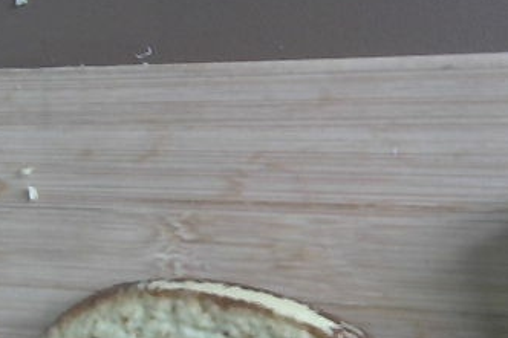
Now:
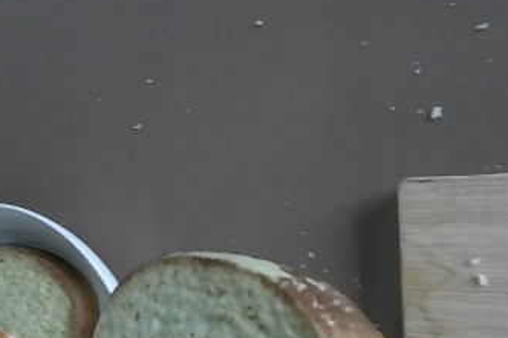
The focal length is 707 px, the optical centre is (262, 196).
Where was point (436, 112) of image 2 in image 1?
out of view
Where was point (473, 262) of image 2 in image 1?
[25, 172]
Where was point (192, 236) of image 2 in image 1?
out of view
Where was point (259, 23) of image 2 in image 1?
out of view
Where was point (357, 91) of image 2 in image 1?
out of view
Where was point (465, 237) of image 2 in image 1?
[20, 141]
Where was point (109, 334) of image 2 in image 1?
moved
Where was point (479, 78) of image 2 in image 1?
out of view
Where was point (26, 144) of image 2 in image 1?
out of view
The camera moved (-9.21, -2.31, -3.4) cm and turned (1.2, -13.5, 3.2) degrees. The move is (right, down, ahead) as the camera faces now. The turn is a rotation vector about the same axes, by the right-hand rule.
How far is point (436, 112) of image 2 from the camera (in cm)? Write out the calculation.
Match in image 1: out of view, so can't triangulate
Depth ≈ 27.3 cm
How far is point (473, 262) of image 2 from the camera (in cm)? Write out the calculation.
Match in image 1: (25, 172)
Lens distortion: small
With the camera's turn undone = (25, 172) rotated by (-1.2, 13.5, -3.2) degrees = (199, 196)
Shift in x = 199 - 473 = -274 px
Pixels from centre = 199 - 262 = -63 px
Depth = (focal length · move right - pixels from centre · move ahead) / shift = (707 · (-9.21) - (-63) · (-3.4)) / (-274) = (-6511.47 - 214.2) / (-274) = -6725.67 / (-274) = 24.5 cm
